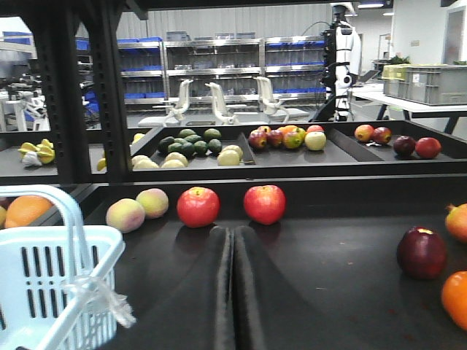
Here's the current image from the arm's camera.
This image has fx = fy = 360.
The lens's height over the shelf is 37.6 centimetres.
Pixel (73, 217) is 22.6 centimetres above the shelf.
